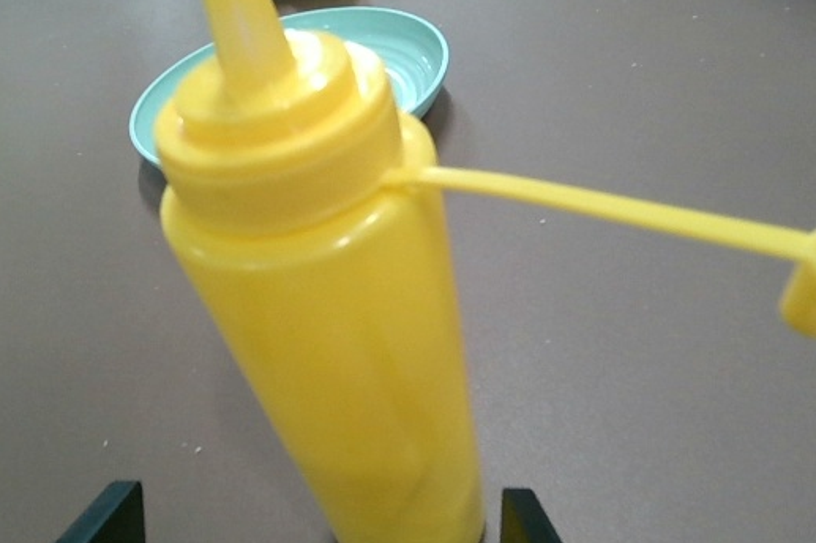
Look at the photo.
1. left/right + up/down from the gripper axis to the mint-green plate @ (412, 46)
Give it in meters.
Right: 0.042m, up: 0.181m
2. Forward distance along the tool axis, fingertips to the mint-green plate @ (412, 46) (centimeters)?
About 25.3cm
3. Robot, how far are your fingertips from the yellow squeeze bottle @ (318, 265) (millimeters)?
About 98mm
